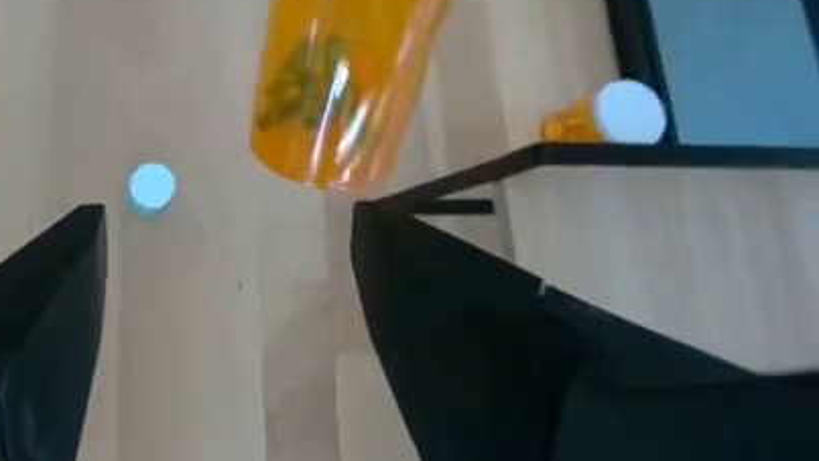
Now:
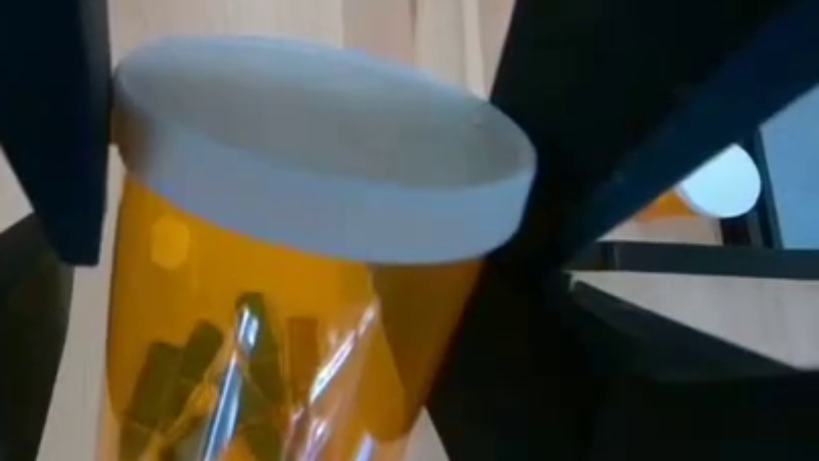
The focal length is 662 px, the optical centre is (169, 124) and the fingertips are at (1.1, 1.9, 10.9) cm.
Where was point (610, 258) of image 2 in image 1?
[540, 156]
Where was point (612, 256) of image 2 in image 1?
[541, 155]
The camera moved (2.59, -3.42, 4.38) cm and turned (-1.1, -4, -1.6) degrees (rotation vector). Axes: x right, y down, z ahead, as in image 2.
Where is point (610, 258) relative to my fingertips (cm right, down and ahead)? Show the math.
Match in image 1: (540, 156)
Lens distortion: small
Corrected for the turn = (540, 156) rotated by (1.1, 4, 1.6) degrees = (602, 156)
Disparity in y = 156 - 258 = -102 px
Pixels from centre = 156 - 124 = 32 px
Depth = (focal length × move down - pixels from centre × move ahead) / disparity = (662 × (-3.42) - 32 × 4.38) / (-102) = (-2264.04 - 140.16) / (-102) = -2404.2 / (-102) = 23.6 cm
Right of the camera ≈ 16.0 cm
Down from the camera ≈ 4.9 cm
From the fingertips = (right, down, depth) - fingertips = (16.0, 4.9, 23.6) - (1.1, 1.9, 10.9) = (14.9, 3.0, 12.7) cm
Would the fingertips close on that exact spot? no
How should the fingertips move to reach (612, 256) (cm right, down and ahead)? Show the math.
Match in image 1: (541, 155)
Lens distortion: small
Corrected for the turn = (541, 155) rotated by (1.1, 4, 1.6) degrees = (603, 155)
Disparity in y = 155 - 256 = -101 px
Pixels from centre = 155 - 124 = 31 px
Depth = (focal length × move down - pixels from centre × move ahead) / disparity = (662 × (-3.42) - 31 × 4.38) / (-101) = (-2264.04 - 135.78) / (-101) = -2399.82 / (-101) = 23.8 cm
Right of the camera ≈ 16.2 cm
Down from the camera ≈ 4.8 cm
From the fingertips = (right, down, depth) - fingertips = (16.2, 4.8, 23.8) - (1.1, 1.9, 10.9) = (15.1, 2.9, 12.9) cm
Would the fingertips close on that exact spot? no
